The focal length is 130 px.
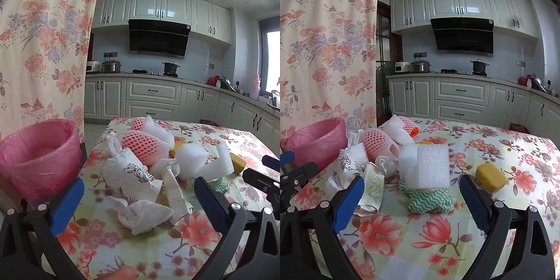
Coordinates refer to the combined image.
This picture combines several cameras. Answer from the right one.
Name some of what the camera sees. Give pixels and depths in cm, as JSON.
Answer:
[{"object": "mustard-yellow sponge", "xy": [491, 177], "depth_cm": 23.0}, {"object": "tablecloth", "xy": [497, 155], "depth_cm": 33.8}, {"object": "green-and-white zigzag cloth", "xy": [429, 200], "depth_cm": 19.7}, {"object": "white foam block", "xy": [429, 166], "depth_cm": 18.7}]

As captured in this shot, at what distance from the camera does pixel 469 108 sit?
1.633 metres

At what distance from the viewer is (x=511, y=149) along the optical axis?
0.361 meters

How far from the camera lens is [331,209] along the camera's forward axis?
6.2 cm

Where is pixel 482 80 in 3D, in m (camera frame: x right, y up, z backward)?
(0.778, 0.733, -1.390)

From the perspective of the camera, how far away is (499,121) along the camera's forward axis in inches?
59.65

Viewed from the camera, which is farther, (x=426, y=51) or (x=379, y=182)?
(x=426, y=51)

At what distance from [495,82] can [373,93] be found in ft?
4.589

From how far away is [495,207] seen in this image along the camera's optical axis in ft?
0.219

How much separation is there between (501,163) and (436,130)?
0.847 feet

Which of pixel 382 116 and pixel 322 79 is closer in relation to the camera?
pixel 322 79

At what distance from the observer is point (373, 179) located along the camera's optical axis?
0.233 m

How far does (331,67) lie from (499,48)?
7.250 feet

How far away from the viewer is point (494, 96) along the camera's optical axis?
1413mm

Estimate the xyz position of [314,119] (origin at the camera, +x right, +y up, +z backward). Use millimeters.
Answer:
(-475, 95, -455)

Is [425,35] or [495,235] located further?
[425,35]

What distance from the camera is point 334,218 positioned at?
0.058 meters

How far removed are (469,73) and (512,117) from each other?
0.825 metres
